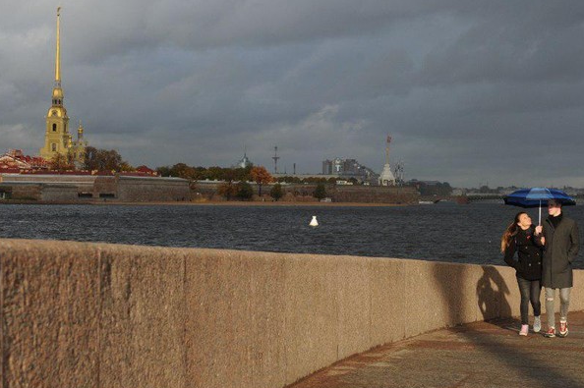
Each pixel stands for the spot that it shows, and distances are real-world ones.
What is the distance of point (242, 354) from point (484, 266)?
900cm

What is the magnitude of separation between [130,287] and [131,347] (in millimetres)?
280

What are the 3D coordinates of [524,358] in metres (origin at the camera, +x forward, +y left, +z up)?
(9.49, -2.38, -1.68)

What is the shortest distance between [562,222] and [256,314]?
6487 mm

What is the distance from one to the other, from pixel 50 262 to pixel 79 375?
58 centimetres

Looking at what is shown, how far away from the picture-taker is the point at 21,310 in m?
3.26

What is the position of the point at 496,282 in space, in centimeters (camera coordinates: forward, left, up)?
(1453, -321, -139)

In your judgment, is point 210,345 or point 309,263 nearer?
point 210,345

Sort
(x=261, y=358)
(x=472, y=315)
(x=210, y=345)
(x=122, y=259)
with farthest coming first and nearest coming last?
(x=472, y=315) → (x=261, y=358) → (x=210, y=345) → (x=122, y=259)

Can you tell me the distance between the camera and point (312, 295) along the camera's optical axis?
7435 millimetres

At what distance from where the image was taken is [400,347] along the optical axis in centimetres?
979

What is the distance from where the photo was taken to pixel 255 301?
6.17 meters

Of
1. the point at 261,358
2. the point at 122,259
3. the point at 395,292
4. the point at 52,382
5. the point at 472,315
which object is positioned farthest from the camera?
the point at 472,315

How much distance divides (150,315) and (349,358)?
14.8 feet

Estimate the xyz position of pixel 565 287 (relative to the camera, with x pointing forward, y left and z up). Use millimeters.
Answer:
(11712, -3458, -1181)

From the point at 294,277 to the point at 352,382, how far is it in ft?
3.47

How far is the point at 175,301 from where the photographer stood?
4.82m

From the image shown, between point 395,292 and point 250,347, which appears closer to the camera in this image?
point 250,347

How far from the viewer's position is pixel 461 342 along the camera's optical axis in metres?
10.6

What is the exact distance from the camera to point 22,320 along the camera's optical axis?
3.27 metres

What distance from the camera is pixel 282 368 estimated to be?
6.85 m

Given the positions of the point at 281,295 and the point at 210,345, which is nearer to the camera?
the point at 210,345

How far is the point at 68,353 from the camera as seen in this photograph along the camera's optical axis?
144 inches
